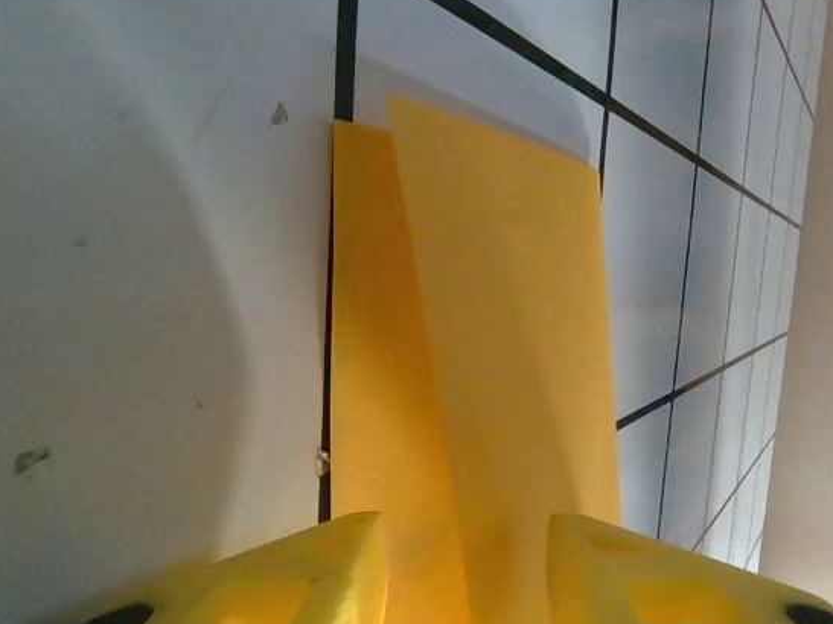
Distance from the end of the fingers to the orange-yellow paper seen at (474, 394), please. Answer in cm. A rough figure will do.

Estimated at 3 cm.

